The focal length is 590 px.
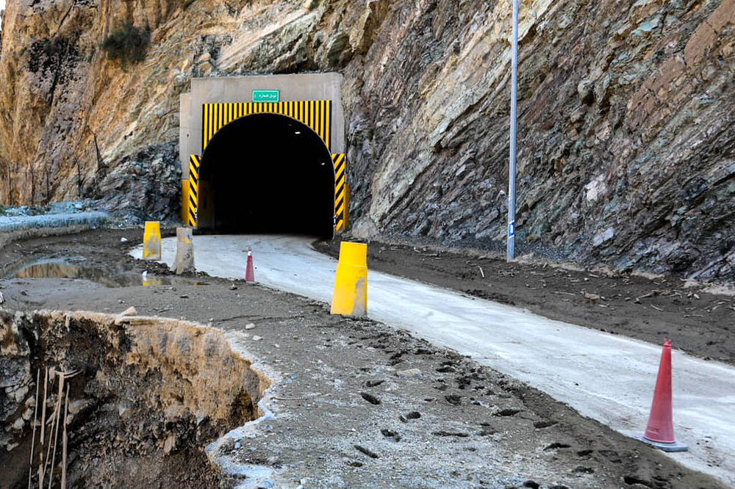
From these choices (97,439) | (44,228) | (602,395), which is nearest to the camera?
(602,395)

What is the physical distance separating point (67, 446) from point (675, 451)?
722 centimetres

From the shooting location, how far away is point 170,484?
663 centimetres

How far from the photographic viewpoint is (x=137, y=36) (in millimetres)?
29984

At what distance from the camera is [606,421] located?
14.6 ft

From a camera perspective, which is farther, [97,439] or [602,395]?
[97,439]

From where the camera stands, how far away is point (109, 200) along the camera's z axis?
23.8m

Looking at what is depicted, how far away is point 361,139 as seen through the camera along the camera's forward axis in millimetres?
22062

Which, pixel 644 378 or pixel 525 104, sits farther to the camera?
pixel 525 104

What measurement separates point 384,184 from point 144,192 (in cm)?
1049

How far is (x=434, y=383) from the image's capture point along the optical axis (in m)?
5.04

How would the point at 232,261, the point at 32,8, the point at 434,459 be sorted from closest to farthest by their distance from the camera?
1. the point at 434,459
2. the point at 232,261
3. the point at 32,8

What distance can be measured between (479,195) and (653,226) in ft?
18.4

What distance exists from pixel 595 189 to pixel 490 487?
32.4 ft

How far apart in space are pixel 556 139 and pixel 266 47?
16500 mm

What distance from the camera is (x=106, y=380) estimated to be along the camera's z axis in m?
7.57

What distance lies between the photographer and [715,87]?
1007 centimetres

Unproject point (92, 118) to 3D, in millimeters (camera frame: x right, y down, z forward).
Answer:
(-14654, -6711, 31656)

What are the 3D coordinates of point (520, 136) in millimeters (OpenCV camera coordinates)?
(3765, -2646, 14609)

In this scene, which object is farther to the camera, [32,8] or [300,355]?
[32,8]

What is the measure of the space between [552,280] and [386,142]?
11.3m

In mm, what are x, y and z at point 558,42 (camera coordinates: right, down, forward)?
(4631, -4899, 14438)

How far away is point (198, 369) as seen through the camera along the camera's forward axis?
6602 millimetres
